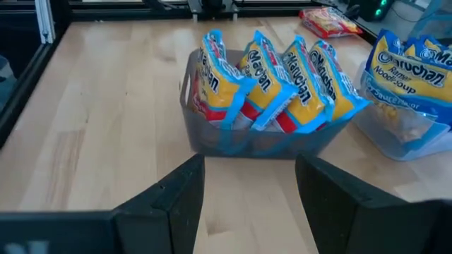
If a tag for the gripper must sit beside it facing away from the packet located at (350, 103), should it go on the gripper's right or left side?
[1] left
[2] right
[1] left
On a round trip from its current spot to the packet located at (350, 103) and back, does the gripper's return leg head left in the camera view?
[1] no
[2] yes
[2] yes
